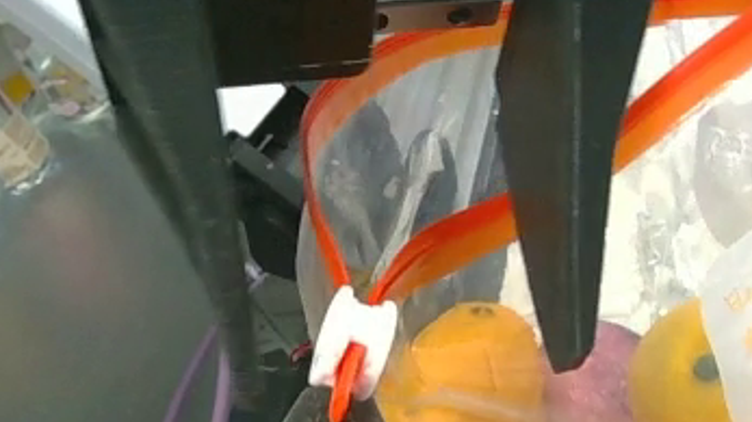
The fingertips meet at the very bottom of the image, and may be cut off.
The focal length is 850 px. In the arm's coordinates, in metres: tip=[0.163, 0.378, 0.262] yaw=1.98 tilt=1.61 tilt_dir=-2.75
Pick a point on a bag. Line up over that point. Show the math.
Bag: pixel (722, 418)
Spot straight below the gripper: (339, 404)
Gap right in the image ≈ 0.065 m
Gap up in the image ≈ 0.024 m
Image right, in the arm's axes = (cos(yaw), sin(yaw)) = (cos(1.98), sin(1.98)) = (-0.398, 0.917)
Image up, in the arm's axes = (-sin(yaw), cos(yaw)) = (-0.917, -0.398)
Move = gap right × image right + gap up × image up = 0.065 × (-0.398, 0.917) + 0.024 × (-0.917, -0.398) = (-0.048, 0.050) m
New position = tip + move = (0.163, 0.378) + (-0.048, 0.050) = (0.115, 0.428) m
Length of the move = √((-0.048)² + 0.050²) = 0.069 m
Lined up before the move (within 0.02 m)? 0.069 ≥ 0.02, so no
